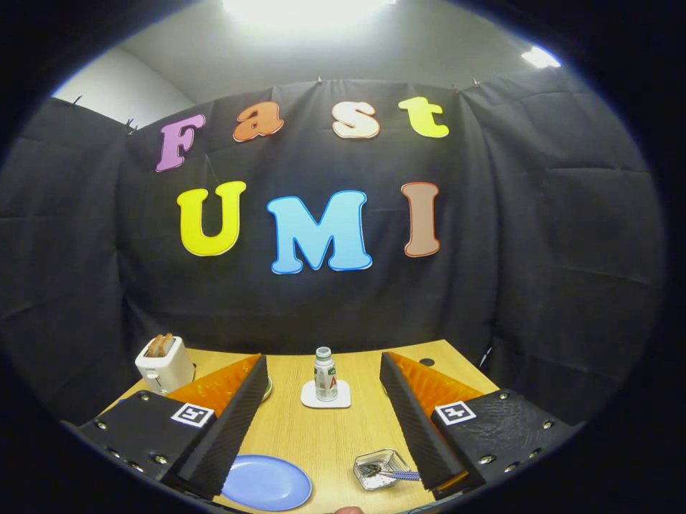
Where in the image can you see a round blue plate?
(266, 482)

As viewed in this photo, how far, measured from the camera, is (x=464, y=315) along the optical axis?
89.1 centimetres

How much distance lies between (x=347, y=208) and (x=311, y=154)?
282mm

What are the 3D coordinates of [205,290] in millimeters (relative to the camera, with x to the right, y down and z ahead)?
(-562, 156, 835)

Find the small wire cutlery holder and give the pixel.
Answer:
[380, 469]

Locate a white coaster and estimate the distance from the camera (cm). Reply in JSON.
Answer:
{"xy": [326, 402], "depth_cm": 52.7}

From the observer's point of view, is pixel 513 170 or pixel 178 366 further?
pixel 513 170

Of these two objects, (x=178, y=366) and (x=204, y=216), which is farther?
(x=204, y=216)

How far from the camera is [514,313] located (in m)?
0.789

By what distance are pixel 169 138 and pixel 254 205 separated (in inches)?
27.43

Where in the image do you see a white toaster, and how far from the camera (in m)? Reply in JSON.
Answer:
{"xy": [164, 363], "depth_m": 0.459}

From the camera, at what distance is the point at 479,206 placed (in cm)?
84.9

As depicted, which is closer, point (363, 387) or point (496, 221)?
point (363, 387)

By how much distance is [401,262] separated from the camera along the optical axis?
0.861 m

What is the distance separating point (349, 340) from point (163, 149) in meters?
1.347

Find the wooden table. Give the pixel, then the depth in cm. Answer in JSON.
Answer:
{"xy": [321, 435], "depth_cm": 39.5}

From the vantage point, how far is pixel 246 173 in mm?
813

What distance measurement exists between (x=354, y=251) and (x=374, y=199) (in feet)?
0.767

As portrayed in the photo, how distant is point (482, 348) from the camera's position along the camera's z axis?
2.980 ft

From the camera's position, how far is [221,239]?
0.823 metres

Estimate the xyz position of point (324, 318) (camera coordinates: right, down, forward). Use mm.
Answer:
(-70, 267, 863)

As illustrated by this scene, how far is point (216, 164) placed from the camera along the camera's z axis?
31.74 inches
